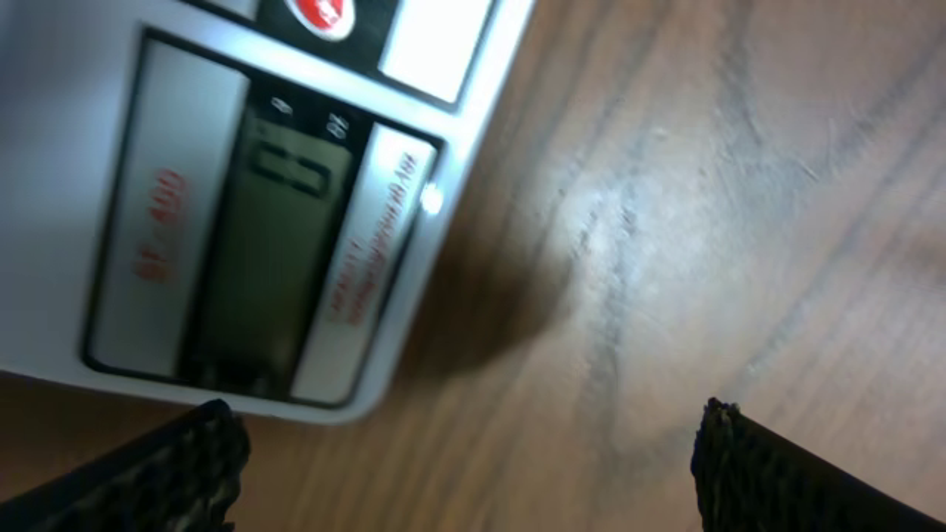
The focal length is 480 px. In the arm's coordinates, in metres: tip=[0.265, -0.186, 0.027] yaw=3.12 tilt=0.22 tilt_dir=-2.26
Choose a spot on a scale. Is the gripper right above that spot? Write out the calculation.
Scale: pixel (244, 133)
Spot straight below the gripper: (453, 352)
Gap right in the image ≈ -0.041 m
Gap up in the image ≈ 0.058 m
Image right, in the arm's axes = (cos(yaw), sin(yaw)) = (cos(3.12), sin(3.12)) = (-1.000, 0.022)
Image up, in the arm's axes = (-sin(yaw), cos(yaw)) = (-0.022, -1.000)
Move = gap right × image right + gap up × image up = -0.041 × (-1.000, 0.022) + 0.058 × (-0.022, -1.000) = (0.040, -0.059) m
New position = tip + move = (0.265, -0.186) + (0.040, -0.059) = (0.305, -0.245) m
Length of the move = √(0.040² + (-0.059)²) = 0.071 m
Lined up (within 0.02 m)? 0.071 ≥ 0.02, so no
